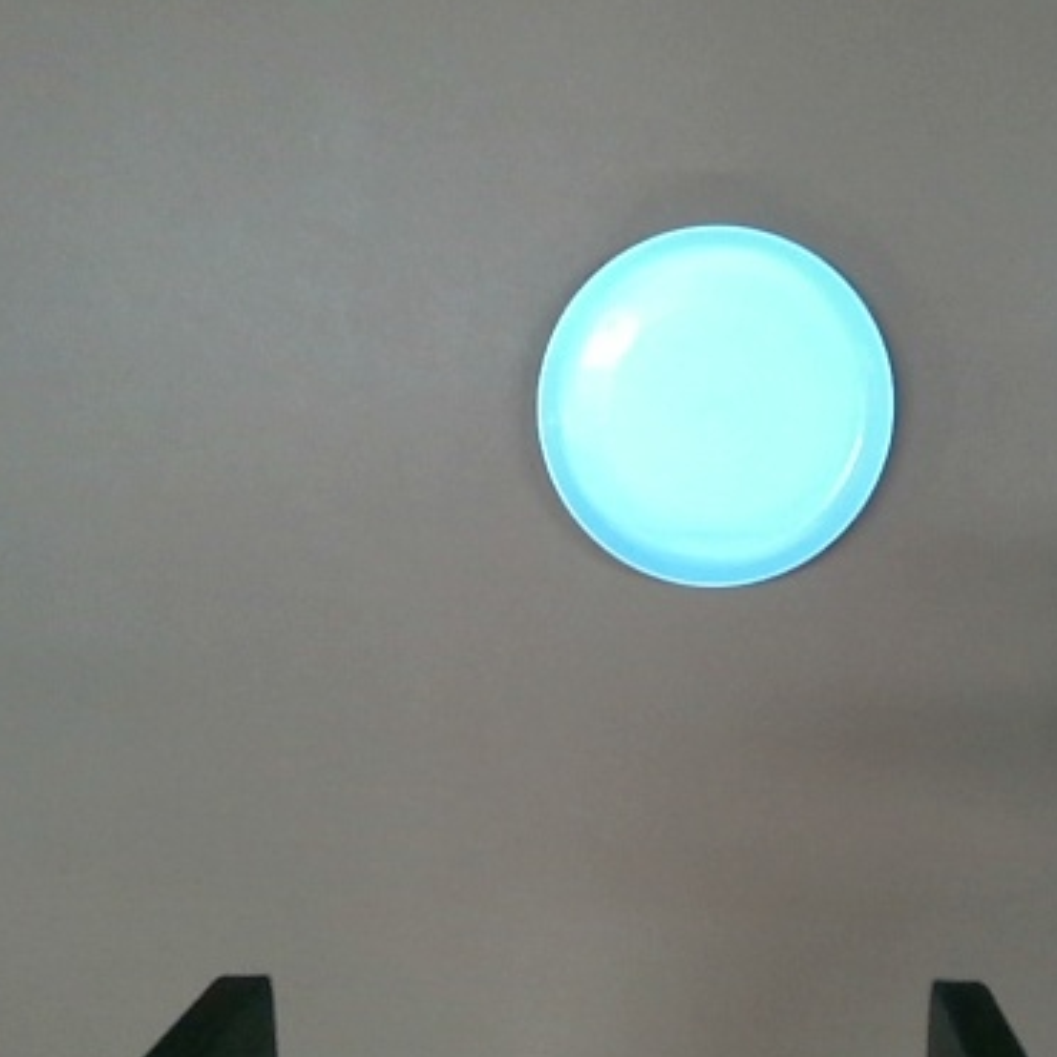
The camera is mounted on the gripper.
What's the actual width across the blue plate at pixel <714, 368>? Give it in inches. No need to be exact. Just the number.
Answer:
7
